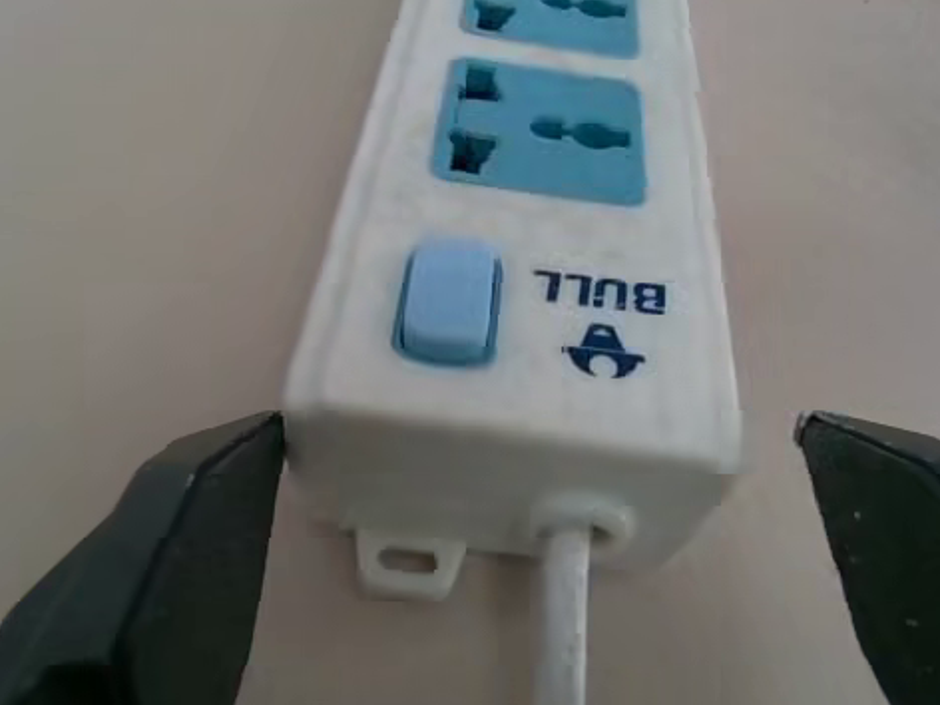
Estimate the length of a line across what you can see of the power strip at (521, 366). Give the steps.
Actual span ≈ 5.7 cm
Opposite edges: (284, 393), (729, 343)
Apparent span = √((729 − 284)² + (393 − 343)²) = 448 px
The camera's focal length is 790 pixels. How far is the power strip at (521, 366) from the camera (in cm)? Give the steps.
Distance = focal length × actual span / apparent span = 790 × 5.7 / 448 = 10.1 cm
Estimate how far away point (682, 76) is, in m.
0.137
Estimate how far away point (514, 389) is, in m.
0.094
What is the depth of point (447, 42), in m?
0.136
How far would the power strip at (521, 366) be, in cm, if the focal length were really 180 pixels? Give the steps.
Distance = focal length × actual span / apparent span = 180 × 5.7 / 448 = 2.3 cm
